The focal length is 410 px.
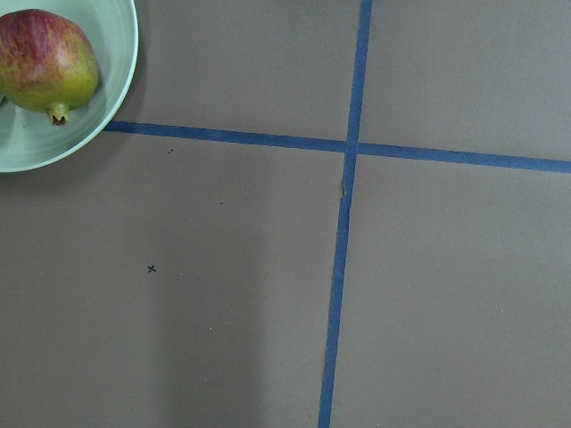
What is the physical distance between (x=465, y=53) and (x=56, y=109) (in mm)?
345

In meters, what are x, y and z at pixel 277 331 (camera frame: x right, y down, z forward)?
(-0.008, 0.105, 0.367)

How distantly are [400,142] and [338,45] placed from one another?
102 mm

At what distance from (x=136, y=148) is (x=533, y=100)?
1.164 ft

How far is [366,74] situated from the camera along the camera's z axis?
0.36 meters

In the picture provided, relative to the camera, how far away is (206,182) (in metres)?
0.37

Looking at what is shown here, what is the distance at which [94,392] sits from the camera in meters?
0.37

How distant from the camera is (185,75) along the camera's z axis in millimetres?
369

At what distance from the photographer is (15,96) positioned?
0.31 meters

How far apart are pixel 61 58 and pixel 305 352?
30.7 cm

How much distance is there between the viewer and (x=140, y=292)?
0.37m

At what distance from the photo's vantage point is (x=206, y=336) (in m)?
0.37

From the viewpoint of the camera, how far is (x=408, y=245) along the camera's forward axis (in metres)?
0.36

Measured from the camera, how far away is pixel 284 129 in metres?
0.37

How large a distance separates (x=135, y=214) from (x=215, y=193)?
7.4 cm

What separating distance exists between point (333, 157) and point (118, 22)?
0.22 metres

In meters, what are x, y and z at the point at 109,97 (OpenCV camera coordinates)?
(-0.152, -0.099, 0.353)

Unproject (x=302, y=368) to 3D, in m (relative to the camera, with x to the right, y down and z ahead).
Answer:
(0.014, 0.138, 0.366)
